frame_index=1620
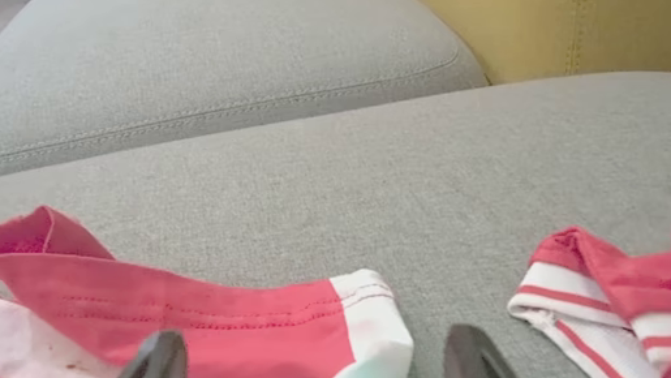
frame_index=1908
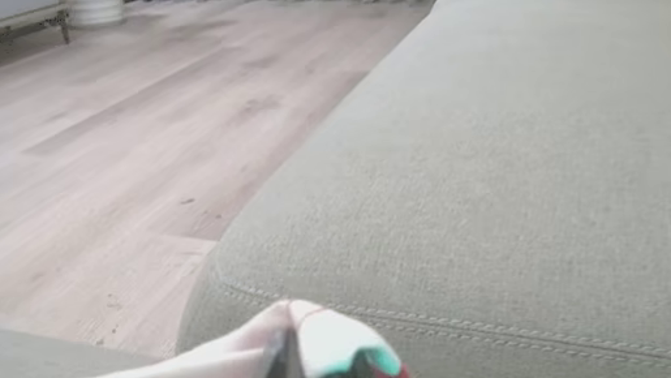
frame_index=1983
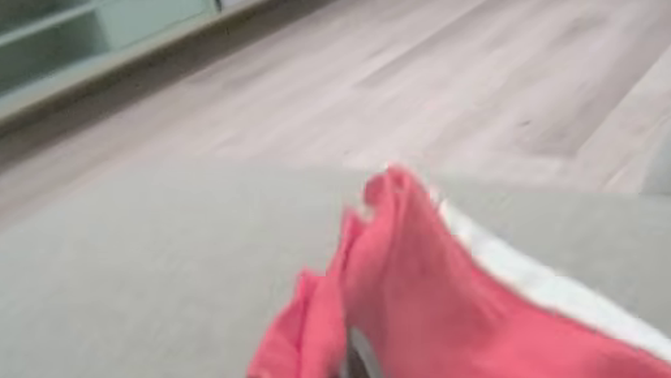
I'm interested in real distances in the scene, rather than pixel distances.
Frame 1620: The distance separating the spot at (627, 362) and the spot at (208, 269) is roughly 15 cm.
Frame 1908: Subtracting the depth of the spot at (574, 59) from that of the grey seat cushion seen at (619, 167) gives -29 cm.
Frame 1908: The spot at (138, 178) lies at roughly 147 cm from the camera.
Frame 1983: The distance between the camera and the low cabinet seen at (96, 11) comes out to 204 cm.
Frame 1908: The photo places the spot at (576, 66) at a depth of 75 cm.
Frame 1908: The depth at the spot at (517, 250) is 42 cm.
